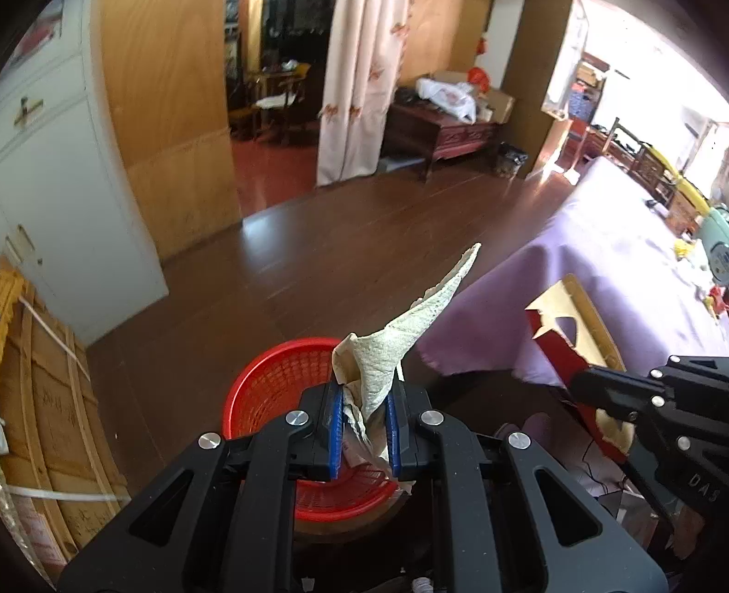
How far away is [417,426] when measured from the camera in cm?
7.2

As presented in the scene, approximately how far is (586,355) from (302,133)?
293.0cm

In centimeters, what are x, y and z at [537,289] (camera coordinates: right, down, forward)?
(14.8, -0.6, 21.0)

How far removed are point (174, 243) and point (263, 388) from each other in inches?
50.48

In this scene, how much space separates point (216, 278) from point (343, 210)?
2.477ft

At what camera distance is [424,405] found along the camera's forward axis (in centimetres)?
8.4

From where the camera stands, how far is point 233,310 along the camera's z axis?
3.199 feet

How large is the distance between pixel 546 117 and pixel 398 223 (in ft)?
5.75

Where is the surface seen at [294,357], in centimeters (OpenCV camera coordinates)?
(-8.2, 7.2, 32.2)

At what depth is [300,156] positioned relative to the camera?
2072mm

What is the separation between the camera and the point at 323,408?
3.24 inches

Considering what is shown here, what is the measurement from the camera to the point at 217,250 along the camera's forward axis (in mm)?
1196

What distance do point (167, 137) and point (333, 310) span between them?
1037mm

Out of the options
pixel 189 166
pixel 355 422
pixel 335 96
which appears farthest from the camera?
pixel 335 96

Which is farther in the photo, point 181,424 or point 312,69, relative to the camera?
point 312,69

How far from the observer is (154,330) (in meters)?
0.85

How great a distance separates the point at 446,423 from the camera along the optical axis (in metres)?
0.07

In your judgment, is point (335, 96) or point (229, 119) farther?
point (229, 119)

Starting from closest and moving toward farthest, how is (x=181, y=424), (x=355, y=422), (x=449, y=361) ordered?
(x=355, y=422) < (x=449, y=361) < (x=181, y=424)

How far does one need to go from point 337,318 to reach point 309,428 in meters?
0.95

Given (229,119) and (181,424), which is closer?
(181,424)

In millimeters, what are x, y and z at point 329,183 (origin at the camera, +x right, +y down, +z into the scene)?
(-232, -753, 1788)

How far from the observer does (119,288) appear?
75.7 centimetres
